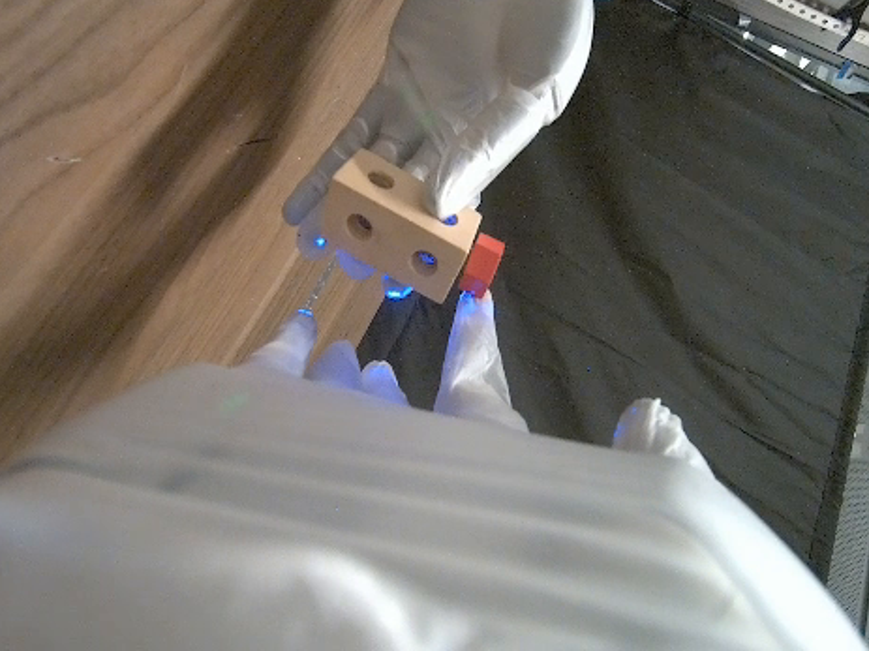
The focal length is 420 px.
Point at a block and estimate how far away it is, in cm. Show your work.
Position in the image: (365, 194)
Endpoints: (329, 188), (464, 258)
Apparent size = sqrt((464 - 329)**2 + (258 - 188)**2) = 152 px
Physical size ~ 6.8 cm
Distance from the camera = focal length * physical size / apparent size = 420 * 6.8 / 152 = 18.8 cm
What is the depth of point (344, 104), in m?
0.342
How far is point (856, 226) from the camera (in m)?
0.832
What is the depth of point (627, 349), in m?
0.735
